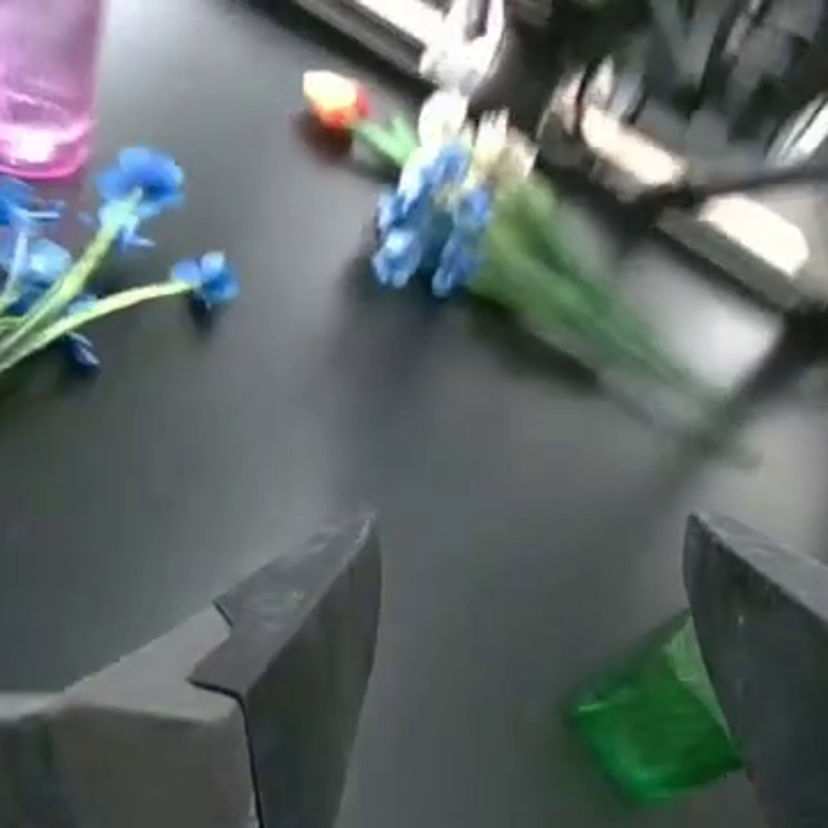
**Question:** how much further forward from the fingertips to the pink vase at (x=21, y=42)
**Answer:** Approximately 257mm

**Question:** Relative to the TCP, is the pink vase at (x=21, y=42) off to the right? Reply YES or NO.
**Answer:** NO

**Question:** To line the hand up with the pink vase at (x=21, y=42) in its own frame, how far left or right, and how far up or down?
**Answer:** Left by 206mm and up by 100mm

